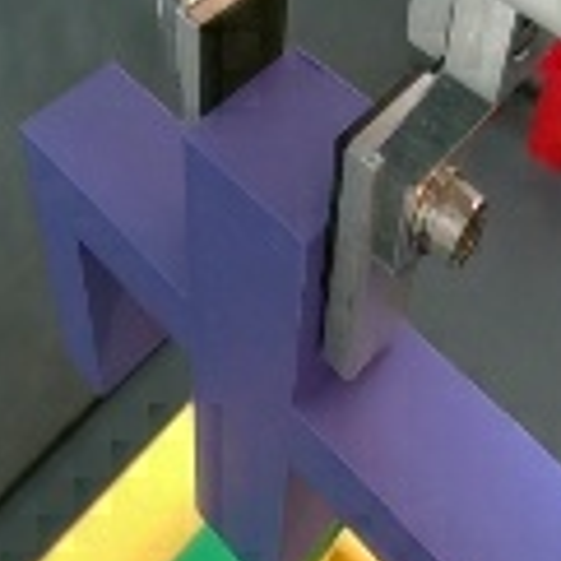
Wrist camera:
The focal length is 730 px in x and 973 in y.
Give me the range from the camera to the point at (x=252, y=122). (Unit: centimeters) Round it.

14 cm

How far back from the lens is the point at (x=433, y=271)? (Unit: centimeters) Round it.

53 cm

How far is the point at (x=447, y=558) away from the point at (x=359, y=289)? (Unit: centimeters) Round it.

4 cm

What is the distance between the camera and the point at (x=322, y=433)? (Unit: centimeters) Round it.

15 cm

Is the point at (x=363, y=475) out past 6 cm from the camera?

yes

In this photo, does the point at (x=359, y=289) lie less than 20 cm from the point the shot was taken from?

yes

